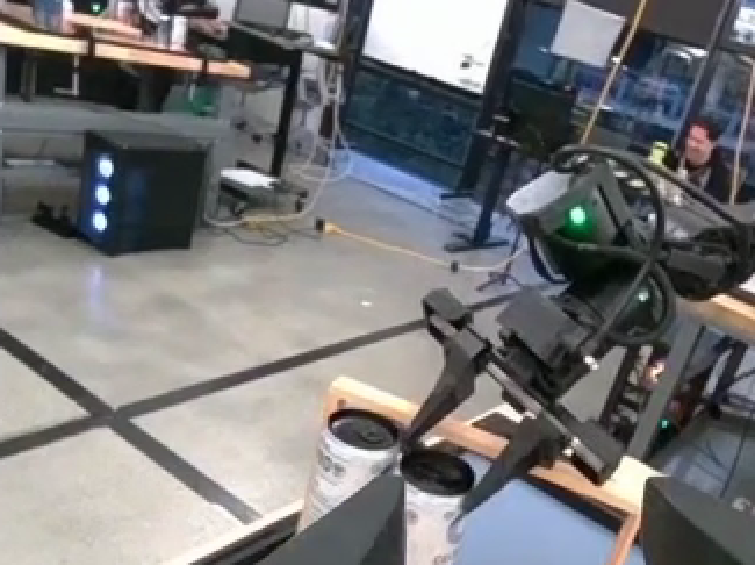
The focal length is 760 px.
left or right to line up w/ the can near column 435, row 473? Left.
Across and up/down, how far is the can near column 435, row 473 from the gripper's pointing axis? 2.6 centimetres to the left; 18.5 centimetres down.
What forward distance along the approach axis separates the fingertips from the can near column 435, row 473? About 37.3 centimetres.
